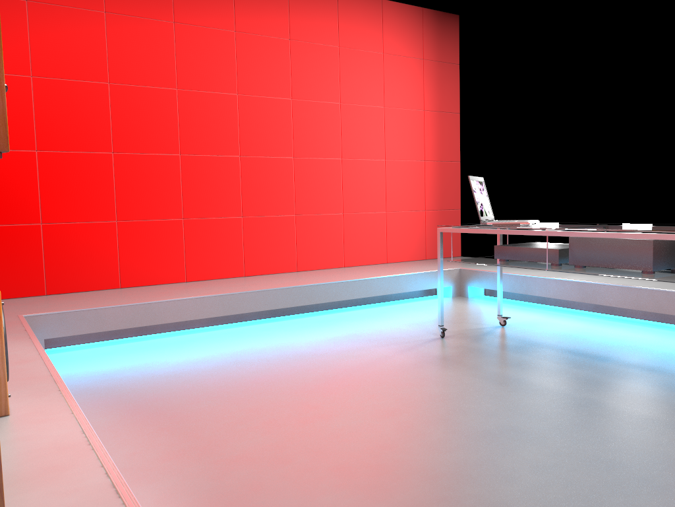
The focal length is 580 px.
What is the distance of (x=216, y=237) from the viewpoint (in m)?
4.75

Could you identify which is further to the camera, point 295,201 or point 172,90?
point 295,201

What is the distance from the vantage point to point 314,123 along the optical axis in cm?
518

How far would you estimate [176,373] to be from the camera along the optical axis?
2.95 m

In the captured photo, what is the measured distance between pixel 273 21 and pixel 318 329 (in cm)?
267

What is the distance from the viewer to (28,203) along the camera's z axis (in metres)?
4.00

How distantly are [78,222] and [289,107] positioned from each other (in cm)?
196

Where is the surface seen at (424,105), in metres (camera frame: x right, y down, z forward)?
(0.87, -1.48, 5.85)

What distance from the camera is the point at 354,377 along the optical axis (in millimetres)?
2807

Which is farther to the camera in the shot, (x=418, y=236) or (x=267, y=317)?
(x=418, y=236)

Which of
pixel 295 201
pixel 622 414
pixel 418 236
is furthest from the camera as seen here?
pixel 418 236

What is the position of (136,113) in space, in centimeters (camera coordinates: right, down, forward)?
(-150, -104, 435)

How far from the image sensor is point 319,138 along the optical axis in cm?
521

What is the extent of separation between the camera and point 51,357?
11.0 ft

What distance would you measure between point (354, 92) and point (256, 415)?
148 inches

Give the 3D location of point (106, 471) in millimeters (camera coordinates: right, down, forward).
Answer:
(-513, 482, 1297)

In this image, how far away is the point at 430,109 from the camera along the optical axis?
5893 mm

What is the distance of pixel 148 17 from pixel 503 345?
3437 mm

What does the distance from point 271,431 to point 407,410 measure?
56 cm

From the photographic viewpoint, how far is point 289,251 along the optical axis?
512 centimetres

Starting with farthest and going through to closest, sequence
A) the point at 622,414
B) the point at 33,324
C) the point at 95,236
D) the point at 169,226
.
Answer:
the point at 169,226
the point at 95,236
the point at 33,324
the point at 622,414

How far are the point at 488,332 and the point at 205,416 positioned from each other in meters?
2.03

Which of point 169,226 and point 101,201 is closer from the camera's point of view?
point 101,201
